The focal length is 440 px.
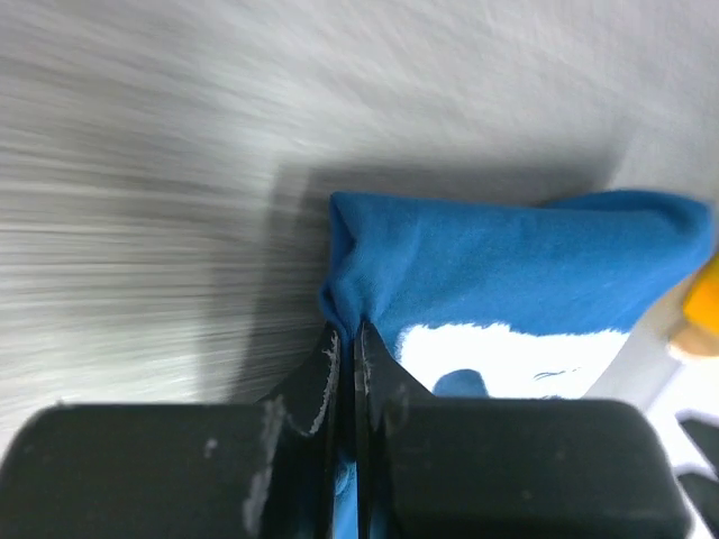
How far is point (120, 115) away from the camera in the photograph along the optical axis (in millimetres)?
101

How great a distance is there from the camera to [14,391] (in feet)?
0.395

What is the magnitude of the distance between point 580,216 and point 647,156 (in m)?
0.108

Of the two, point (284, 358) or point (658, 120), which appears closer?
point (284, 358)

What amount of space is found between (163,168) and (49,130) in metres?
0.025

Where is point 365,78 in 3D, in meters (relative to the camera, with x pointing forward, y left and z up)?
(0.130, -0.002, 0.057)

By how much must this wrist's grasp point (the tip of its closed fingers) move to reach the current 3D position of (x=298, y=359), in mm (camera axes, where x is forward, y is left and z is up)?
(28, 22, -17)

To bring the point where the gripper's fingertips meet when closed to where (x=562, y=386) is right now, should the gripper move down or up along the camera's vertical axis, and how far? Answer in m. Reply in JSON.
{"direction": "down", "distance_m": 0.044}

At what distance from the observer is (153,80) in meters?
0.101

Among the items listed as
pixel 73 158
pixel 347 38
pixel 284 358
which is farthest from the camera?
pixel 284 358

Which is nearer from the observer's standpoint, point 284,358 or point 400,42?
point 400,42

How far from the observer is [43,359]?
0.395 feet

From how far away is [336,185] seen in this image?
0.473ft

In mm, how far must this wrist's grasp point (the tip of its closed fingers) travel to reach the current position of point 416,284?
27

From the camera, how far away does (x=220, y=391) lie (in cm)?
16.3

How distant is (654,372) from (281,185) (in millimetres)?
602

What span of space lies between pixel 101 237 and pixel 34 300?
23 mm

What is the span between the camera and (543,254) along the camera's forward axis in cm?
17.1

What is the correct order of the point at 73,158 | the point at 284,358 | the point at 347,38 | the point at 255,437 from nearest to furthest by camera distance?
the point at 255,437 → the point at 73,158 → the point at 347,38 → the point at 284,358

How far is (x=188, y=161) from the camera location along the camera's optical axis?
11.5 cm

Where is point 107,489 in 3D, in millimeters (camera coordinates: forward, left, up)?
(30, 17, -15)

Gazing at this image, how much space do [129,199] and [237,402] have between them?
3.62 inches

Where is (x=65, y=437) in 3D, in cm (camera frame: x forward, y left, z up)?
(3.2, 2.2, -1.2)

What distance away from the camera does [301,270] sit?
154 millimetres

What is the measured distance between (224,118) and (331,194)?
4.1 centimetres

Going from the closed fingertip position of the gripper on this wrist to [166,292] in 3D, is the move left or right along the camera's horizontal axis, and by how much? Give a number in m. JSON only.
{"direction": "left", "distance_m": 0.054}
